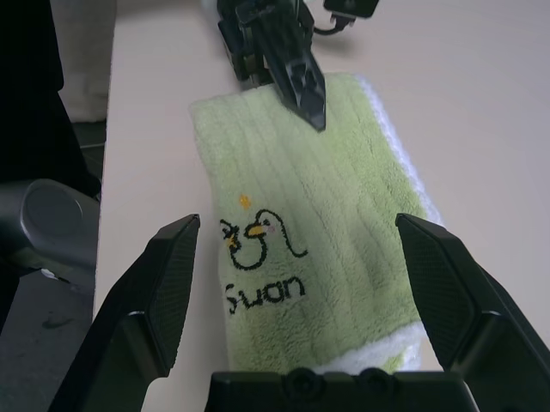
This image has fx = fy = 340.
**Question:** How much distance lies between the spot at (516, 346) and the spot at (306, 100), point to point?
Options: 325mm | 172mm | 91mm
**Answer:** 172mm

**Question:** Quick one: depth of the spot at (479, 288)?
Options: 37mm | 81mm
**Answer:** 81mm

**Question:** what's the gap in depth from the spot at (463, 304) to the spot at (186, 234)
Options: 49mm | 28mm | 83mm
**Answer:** 28mm

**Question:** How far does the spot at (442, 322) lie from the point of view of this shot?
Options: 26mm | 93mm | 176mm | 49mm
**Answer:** 93mm

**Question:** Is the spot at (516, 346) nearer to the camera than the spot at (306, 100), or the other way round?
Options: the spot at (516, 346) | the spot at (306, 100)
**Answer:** the spot at (516, 346)

